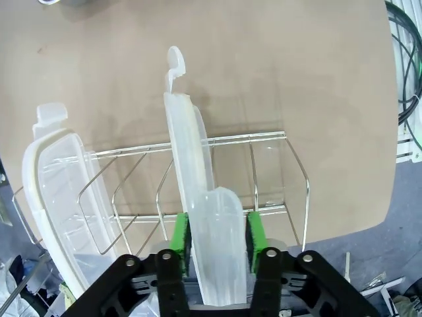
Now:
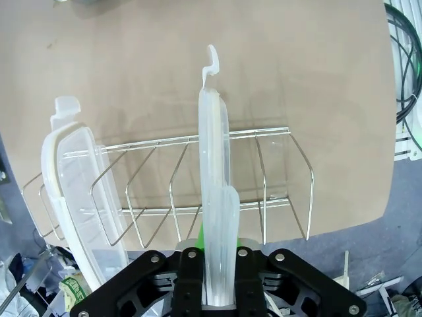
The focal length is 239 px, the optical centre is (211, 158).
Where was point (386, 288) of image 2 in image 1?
[388, 289]
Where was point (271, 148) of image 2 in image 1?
[267, 153]
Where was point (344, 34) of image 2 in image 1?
[342, 33]
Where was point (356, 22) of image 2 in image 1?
[355, 20]
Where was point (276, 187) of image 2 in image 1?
[272, 193]
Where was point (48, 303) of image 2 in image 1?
[48, 305]
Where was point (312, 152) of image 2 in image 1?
[310, 157]
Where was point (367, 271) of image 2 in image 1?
[368, 272]
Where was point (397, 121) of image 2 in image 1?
[399, 123]
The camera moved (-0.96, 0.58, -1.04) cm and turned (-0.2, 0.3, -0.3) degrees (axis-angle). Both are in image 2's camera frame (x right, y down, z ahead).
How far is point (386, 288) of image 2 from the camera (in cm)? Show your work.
In image 1: (388, 289)
Lens distortion: too large to triangulate
Depth ≈ 143.6 cm
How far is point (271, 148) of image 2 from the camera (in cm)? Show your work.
In image 1: (267, 153)
Lens distortion: small
Corrected for the turn = (267, 153) rotated by (0.2, -0.3, 0.3) degrees = (266, 152)
Disparity in x = 266 − 271 = -5 px, too small to triangulate
Depth ≈ 26.4 cm
